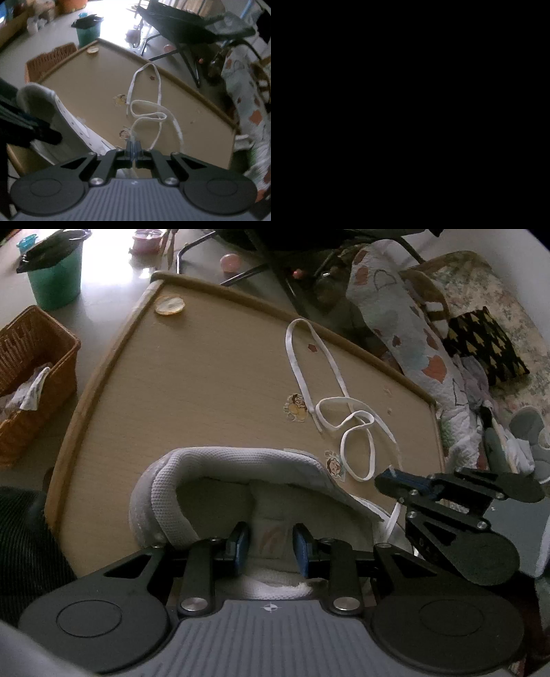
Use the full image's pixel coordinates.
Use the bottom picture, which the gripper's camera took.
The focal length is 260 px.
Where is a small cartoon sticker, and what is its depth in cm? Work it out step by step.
Location: (296, 407)
Opposite edges: (289, 395), (300, 422)
Apparent size = sqrt((300 - 289)**2 + (422 - 395)**2) = 29 px
True size ~ 3.0 cm
Distance from the camera = focal length * true size / apparent size = 260 * 3.0 / 29 = 26.9 cm
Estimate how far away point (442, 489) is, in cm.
16.8
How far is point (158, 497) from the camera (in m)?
0.093
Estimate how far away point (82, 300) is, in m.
0.623
